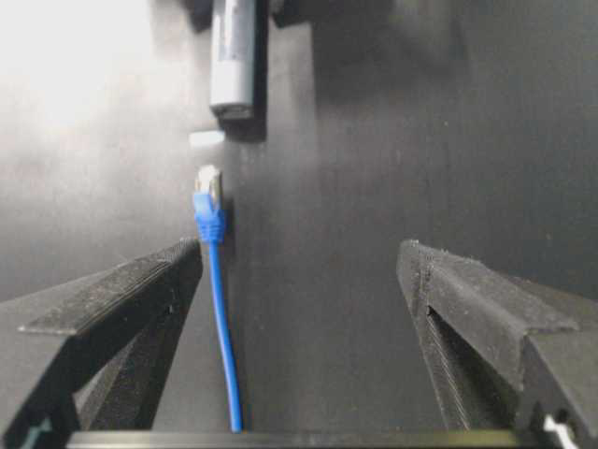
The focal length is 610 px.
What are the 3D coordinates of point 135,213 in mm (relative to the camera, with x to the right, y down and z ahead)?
(-82, -10, 312)

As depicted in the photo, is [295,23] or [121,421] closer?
[121,421]

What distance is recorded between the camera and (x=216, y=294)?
0.966 feet

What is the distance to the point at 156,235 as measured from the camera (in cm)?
30.9

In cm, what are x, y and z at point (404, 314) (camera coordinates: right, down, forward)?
(5.3, 3.9, 29.4)

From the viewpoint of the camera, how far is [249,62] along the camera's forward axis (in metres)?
0.316

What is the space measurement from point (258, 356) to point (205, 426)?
0.133ft

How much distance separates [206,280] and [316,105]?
109mm

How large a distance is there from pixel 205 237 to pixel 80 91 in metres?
0.112

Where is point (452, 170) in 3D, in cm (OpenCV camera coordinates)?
(8.1, -3.2, 31.2)

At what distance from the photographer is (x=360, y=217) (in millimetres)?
307

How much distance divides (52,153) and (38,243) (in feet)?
0.160

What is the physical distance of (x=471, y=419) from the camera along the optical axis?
120 millimetres

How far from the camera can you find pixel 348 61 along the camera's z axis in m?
0.330

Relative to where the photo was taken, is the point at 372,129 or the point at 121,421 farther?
the point at 372,129

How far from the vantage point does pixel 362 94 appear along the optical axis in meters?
0.325

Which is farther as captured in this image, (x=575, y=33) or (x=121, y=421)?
(x=575, y=33)

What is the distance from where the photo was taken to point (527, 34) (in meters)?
0.332

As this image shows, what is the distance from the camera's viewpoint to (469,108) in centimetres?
32.1

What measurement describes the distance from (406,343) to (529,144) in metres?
0.122

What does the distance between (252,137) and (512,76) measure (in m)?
0.143
